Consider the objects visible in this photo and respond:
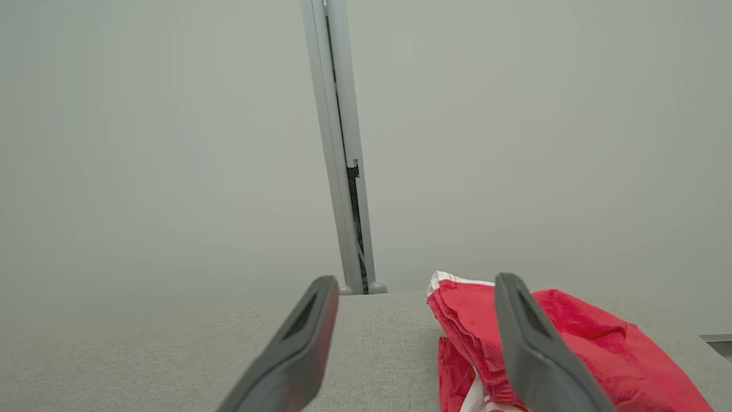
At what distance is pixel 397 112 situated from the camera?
74.0 centimetres

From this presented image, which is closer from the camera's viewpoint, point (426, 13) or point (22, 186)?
point (426, 13)

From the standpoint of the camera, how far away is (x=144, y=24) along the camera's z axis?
0.739 metres

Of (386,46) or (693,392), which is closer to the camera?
(693,392)

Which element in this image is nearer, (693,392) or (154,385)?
(693,392)

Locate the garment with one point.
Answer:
(600, 378)

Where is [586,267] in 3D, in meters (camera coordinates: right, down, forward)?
(0.460, 0.126, 0.756)

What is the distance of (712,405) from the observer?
0.896 feet

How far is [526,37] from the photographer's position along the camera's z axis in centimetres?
67.6

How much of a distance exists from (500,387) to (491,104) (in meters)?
0.578

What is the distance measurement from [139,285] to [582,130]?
0.948 m

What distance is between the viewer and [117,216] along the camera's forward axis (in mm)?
830

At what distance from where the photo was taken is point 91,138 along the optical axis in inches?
31.35

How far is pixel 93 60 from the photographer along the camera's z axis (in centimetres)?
76.0

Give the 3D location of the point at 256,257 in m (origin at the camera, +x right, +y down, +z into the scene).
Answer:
(-0.224, 0.108, 0.827)

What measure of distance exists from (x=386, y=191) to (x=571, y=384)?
71.4 centimetres

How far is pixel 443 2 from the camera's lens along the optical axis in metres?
0.685

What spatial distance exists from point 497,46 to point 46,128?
84.1 cm
